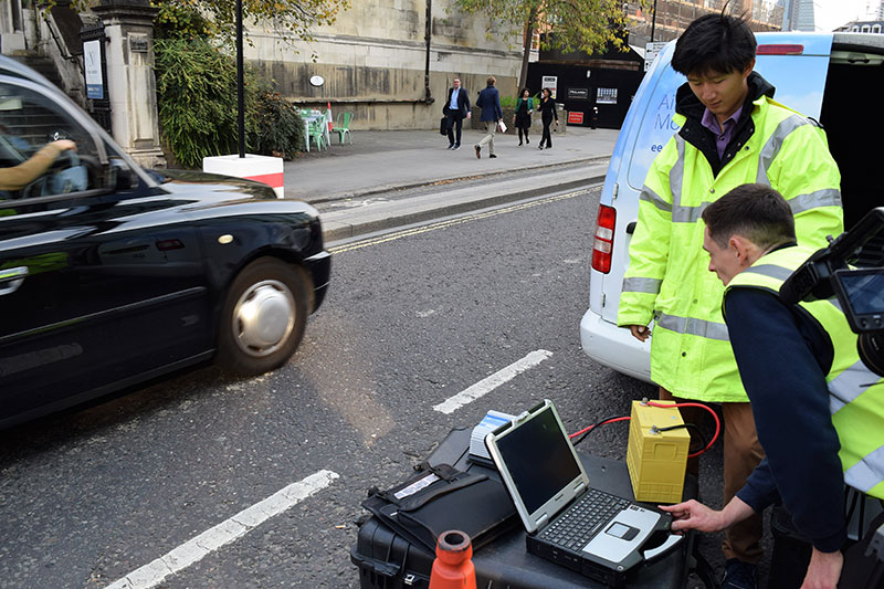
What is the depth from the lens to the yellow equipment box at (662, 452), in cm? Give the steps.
Edge pixels: (664, 401), (652, 503)
Actual span across the line of sight ≈ 36.5 cm
Span in pixels = sqrt((664 - 652)^2 + (503 - 401)^2) = 103 px
Focal length ≈ 770 px
Depth = focal length * actual span / span in pixels = 770 * 36.5 / 103 = 272.9 cm
